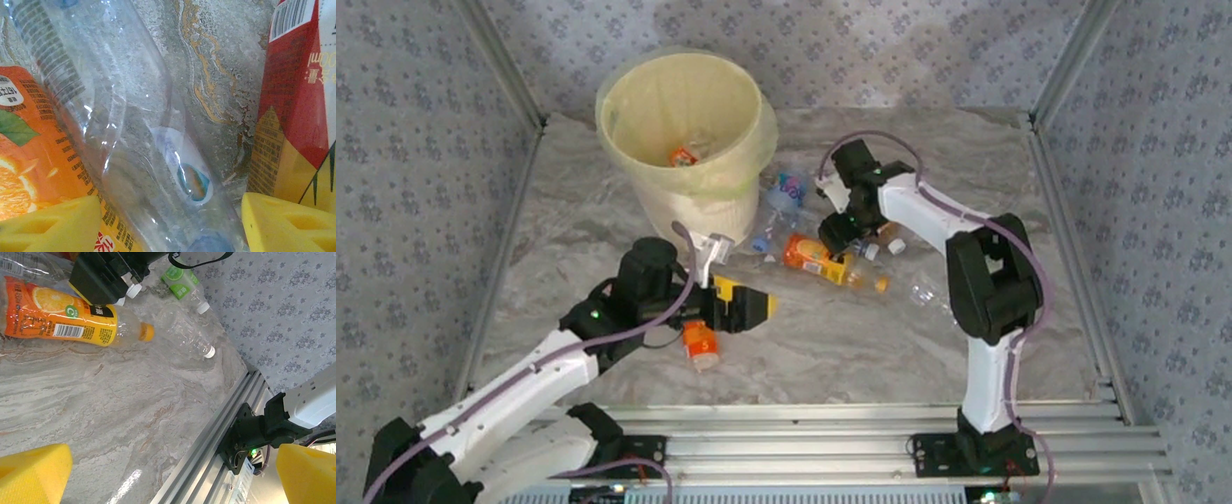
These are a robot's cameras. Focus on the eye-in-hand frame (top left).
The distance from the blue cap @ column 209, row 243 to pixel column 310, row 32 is 144 millimetres.
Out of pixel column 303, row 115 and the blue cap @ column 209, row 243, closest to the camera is pixel column 303, row 115.
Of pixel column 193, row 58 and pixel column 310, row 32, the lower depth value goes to pixel column 310, row 32.
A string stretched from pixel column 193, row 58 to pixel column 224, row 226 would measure 120 millimetres.
